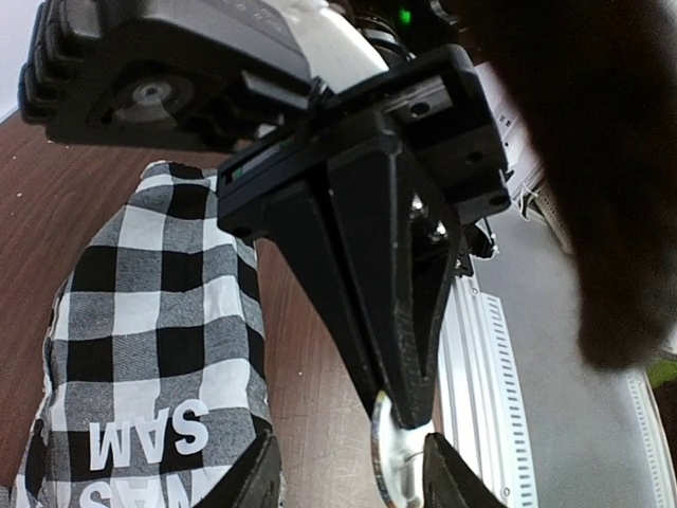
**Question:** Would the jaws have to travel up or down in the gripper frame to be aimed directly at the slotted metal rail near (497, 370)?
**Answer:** down

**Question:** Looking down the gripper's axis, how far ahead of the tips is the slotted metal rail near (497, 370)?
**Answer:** around 10.1 inches

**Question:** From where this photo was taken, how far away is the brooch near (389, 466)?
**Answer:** around 3.2 inches

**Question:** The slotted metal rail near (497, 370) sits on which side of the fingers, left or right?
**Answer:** right

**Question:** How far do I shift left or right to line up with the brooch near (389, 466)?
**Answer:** right: 0.4 inches

